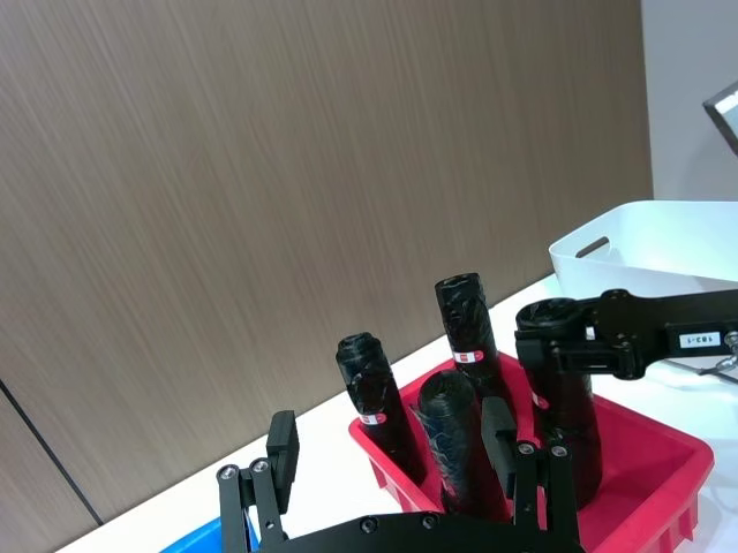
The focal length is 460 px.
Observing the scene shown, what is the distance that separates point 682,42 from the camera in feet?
2.355

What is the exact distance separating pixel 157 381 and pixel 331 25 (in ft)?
1.524

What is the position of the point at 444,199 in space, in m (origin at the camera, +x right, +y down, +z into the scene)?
(0.105, -0.101, 0.651)

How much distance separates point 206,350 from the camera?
0.543 m

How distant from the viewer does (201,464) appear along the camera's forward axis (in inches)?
22.35

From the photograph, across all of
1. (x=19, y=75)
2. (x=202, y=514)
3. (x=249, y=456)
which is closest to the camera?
(x=19, y=75)

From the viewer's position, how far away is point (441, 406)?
292mm

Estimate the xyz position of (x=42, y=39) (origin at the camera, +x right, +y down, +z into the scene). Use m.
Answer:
(-0.306, -0.215, 0.420)

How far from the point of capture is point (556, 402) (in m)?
0.349

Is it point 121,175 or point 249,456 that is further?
point 249,456

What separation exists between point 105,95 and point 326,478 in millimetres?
461

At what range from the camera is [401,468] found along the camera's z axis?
426 mm

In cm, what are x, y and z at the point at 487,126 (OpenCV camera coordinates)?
(16.9, -20.9, 65.9)

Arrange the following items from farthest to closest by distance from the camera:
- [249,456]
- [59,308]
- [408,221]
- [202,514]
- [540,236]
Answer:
[540,236] > [408,221] > [249,456] > [202,514] > [59,308]

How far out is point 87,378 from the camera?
49.1 cm

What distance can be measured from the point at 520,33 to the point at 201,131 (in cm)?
47.2

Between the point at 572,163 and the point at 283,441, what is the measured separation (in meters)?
0.724

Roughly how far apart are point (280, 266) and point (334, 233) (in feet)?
0.268

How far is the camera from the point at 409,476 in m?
0.431

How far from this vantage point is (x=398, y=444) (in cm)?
42.1

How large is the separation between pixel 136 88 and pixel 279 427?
42.7 centimetres

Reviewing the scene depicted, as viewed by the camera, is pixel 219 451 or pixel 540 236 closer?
pixel 219 451

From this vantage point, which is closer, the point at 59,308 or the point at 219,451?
the point at 59,308
